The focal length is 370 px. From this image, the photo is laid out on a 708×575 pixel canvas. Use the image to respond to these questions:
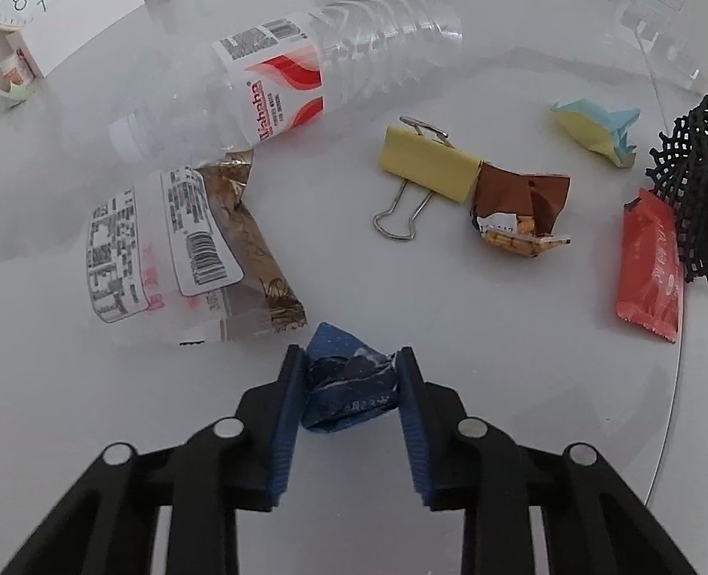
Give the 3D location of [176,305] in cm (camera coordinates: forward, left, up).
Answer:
(12.9, 6.8, -0.7)

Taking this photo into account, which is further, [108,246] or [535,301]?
[535,301]

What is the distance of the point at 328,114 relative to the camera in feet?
0.686

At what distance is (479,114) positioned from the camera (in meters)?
0.211

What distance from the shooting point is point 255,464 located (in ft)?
0.230

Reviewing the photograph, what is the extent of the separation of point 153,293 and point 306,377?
6.8 cm

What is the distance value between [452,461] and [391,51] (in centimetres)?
21.2

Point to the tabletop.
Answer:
(56, 453)

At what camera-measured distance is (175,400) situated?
140mm

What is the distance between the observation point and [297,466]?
0.427ft

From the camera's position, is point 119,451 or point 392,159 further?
point 392,159

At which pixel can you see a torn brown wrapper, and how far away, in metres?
(524,210), 0.155 metres

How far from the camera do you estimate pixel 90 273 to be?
124 mm

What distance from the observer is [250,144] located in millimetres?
190

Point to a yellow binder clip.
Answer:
[425,166]

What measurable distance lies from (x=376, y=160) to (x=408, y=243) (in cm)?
5.5

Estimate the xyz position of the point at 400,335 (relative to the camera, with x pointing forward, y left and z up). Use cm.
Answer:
(15.2, -1.9, -2.0)

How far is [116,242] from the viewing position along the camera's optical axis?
131mm

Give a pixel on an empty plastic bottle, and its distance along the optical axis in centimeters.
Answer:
(307, 75), 16.7 centimeters

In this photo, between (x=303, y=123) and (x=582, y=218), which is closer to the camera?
(x=582, y=218)

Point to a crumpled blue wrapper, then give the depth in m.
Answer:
(345, 386), 0.109 m

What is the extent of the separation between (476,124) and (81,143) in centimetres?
29.7

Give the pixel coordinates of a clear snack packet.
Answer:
[187,249]
